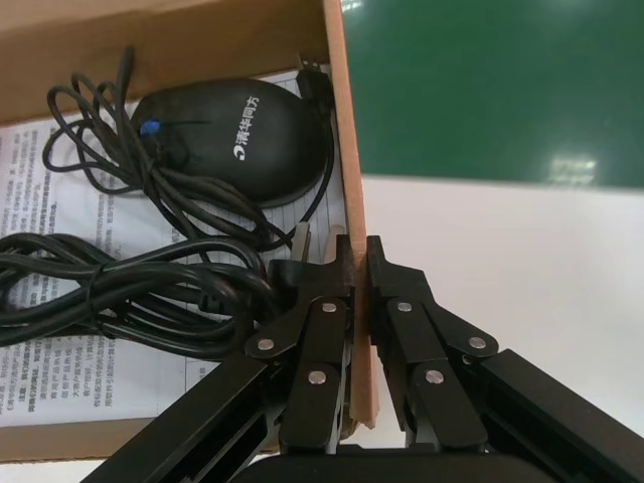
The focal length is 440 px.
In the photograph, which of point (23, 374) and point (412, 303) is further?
point (23, 374)

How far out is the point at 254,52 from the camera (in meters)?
0.22

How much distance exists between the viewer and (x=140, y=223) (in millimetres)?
219

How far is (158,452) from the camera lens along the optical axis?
74mm

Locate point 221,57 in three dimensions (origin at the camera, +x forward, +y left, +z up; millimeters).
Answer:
(219, 49, 91)

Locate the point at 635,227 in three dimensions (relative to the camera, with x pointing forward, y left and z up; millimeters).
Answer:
(300, -221, 10)

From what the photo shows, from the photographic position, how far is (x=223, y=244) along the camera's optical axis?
0.17m

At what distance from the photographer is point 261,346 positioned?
10.2 centimetres

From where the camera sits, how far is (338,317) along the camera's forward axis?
0.11m

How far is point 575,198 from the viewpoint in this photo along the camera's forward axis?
31.7 centimetres

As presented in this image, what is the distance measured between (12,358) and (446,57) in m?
0.37

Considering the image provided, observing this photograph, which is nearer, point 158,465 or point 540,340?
point 158,465

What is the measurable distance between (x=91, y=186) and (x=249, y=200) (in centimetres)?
9.6

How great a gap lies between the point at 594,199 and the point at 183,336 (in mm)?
297

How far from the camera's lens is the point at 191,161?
7.77 inches

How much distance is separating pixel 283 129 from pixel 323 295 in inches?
3.84

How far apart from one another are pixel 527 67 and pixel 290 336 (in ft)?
1.14

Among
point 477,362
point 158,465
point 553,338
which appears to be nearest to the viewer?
point 158,465

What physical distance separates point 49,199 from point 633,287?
14.36 inches

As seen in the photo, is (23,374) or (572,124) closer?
(23,374)

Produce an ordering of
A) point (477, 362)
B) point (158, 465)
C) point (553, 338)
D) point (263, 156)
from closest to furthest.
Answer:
point (158, 465), point (477, 362), point (263, 156), point (553, 338)

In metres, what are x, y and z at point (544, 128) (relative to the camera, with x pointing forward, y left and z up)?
(0.337, -0.174, 0.089)

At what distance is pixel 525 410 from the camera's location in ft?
0.27
